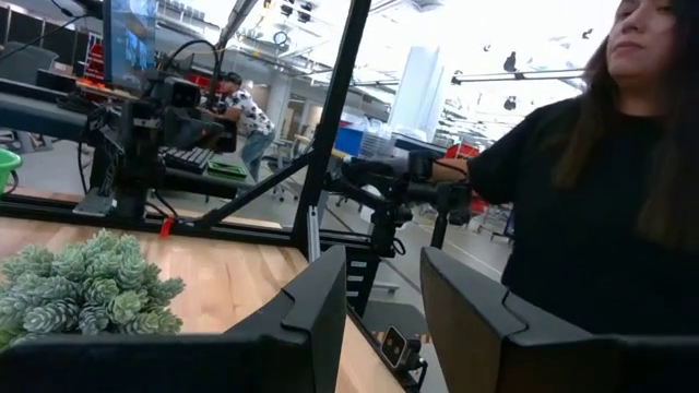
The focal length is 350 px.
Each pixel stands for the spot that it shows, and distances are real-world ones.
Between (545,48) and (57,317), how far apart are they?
17.616ft

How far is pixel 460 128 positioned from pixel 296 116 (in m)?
2.379

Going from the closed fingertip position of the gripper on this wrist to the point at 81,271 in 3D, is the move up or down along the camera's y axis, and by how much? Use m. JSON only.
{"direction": "down", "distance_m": 0.038}

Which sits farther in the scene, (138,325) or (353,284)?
(353,284)

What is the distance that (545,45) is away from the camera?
4457 millimetres

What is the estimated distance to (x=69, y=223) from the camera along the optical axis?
0.637 m

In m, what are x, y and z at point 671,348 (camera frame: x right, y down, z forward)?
(0.032, 0.015, 0.035)

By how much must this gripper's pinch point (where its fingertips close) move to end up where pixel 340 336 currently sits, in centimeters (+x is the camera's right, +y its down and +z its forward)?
(-1.3, 1.5, -2.1)

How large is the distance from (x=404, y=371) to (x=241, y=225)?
518 millimetres

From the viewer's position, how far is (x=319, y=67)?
17.355ft

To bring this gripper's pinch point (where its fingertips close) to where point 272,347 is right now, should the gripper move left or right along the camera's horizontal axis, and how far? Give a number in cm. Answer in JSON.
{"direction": "left", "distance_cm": 1.9}

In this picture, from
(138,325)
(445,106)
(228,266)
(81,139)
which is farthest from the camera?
(445,106)

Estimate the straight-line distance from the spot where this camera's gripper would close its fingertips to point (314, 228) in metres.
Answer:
0.706

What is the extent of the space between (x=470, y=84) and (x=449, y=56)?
1.640 feet

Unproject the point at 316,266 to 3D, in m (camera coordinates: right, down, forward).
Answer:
(-0.009, 0.017, 0.089)

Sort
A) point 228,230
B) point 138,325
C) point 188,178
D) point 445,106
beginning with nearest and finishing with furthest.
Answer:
1. point 138,325
2. point 228,230
3. point 188,178
4. point 445,106

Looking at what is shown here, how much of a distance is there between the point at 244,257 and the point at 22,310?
459 millimetres

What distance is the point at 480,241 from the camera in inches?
198.13

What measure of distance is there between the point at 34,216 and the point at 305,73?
16.371ft

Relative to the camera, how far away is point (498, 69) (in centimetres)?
477.4

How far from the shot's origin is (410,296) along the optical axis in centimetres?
306.7

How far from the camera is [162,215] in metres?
0.724

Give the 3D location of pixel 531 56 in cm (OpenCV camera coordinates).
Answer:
(231.8, -186.3, 454.8)

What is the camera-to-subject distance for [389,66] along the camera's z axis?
5029mm

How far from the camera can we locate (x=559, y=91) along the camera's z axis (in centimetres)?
458.1

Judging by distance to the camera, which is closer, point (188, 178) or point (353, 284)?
point (353, 284)

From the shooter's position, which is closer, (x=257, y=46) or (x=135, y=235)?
(x=135, y=235)
